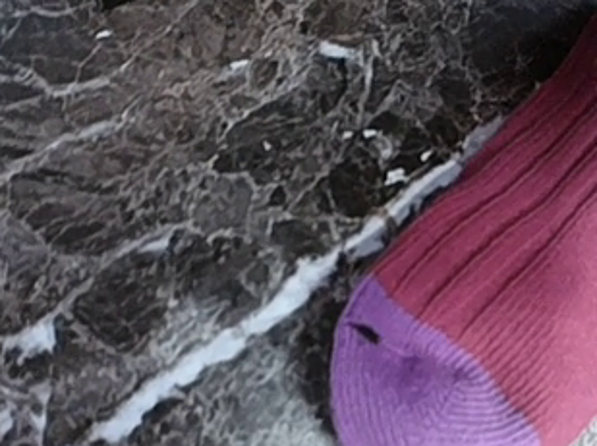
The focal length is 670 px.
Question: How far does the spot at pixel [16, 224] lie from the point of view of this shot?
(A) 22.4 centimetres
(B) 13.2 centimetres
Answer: (B)

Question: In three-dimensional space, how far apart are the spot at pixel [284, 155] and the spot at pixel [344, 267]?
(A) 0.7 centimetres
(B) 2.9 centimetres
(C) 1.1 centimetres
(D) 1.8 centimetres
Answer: (B)

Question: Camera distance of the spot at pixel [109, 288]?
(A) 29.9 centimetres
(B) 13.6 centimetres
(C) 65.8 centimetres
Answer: (B)

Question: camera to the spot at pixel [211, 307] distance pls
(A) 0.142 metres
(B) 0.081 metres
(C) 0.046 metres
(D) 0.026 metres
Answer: (A)

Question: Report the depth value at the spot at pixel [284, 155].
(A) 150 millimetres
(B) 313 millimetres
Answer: (A)

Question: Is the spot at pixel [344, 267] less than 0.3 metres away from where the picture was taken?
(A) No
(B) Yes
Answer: (B)

